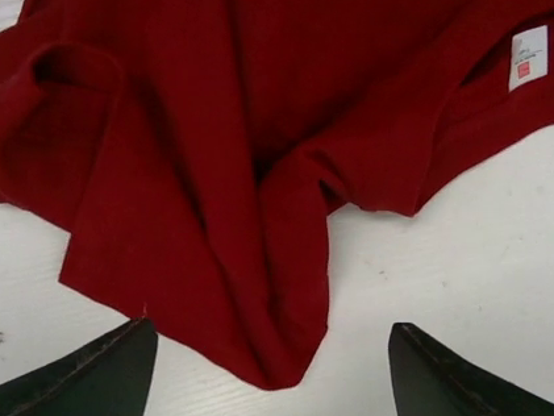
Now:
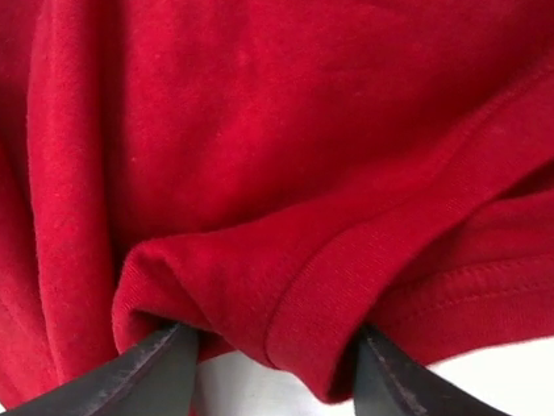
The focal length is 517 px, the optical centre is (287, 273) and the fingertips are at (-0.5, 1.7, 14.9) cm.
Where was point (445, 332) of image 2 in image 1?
[449, 165]
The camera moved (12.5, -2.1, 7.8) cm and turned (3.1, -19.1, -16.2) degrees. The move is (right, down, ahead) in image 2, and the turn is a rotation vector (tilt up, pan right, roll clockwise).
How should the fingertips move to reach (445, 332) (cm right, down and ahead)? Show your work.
Match in image 1: (449, 165)
Lens distortion: small
Corrected for the turn = (449, 165) rotated by (-3.1, 19.1, 16.2) degrees = (691, 262)
Parallax in x = 691 - 445 = 246 px
Pixels from centre = 691 - 287 = 404 px
Depth = (focal length · move right - pixels from centre · move ahead) / parallax = (517 · 12.5 - 404 · 7.8) / 246 = (6462.5 - 3151.2) / 246 = 3311.3 / 246 = 13.5 cm
Right of the camera = (x - centre x) · depth / focal length = (445 - 287) · 13.5 / 517 = 4.1 cm
Down from the camera = (y - centre y) · depth / focal length = (332 - 273) · 13.5 / 517 = 1.5 cm
From the fingertips = (right, down, depth) - fingertips = (4.1, 1.5, 13.5) - (-0.5, 1.7, 14.9) = (4.6, -0.2, -1.4) cm
Between the fingers? maybe
